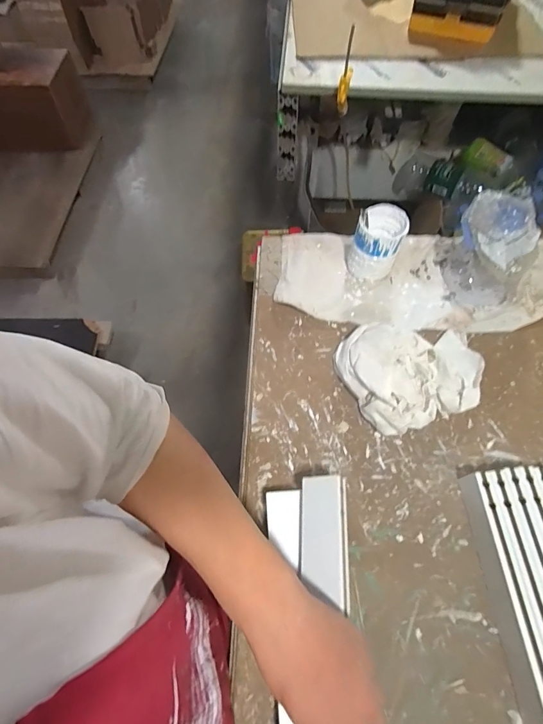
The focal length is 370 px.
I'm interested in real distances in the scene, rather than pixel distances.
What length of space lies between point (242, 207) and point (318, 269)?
5.383 ft

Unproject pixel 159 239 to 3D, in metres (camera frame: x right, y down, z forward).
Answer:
(-0.597, -0.652, 1.968)

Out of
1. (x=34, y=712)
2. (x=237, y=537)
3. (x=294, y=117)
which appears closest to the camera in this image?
(x=34, y=712)

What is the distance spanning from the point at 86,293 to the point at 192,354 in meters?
0.626

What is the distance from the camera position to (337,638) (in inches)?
10.51

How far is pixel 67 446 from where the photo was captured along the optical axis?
206 mm

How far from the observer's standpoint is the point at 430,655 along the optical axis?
1.130 ft

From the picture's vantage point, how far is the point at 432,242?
1.908 ft

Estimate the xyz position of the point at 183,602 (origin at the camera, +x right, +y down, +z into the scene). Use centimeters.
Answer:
(-5.7, 15.6, 24.0)

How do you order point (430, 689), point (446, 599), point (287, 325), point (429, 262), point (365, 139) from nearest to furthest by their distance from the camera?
point (430, 689)
point (446, 599)
point (287, 325)
point (429, 262)
point (365, 139)

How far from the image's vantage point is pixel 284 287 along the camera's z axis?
53.1 centimetres

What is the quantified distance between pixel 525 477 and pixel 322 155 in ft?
4.294

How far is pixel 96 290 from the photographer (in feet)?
5.819

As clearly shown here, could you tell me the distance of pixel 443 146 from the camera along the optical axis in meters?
1.295

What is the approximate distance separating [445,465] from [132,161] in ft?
8.137

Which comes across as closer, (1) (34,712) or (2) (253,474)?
(1) (34,712)

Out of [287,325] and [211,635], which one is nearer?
[211,635]

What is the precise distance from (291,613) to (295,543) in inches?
3.84

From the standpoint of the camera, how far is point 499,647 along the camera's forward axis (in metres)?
0.348

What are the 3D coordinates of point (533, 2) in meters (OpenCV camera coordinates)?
(0.740, -1.015, 1.041)

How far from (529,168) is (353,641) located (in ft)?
4.573

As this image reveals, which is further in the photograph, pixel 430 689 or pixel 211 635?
pixel 430 689

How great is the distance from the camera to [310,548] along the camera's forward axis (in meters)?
0.340
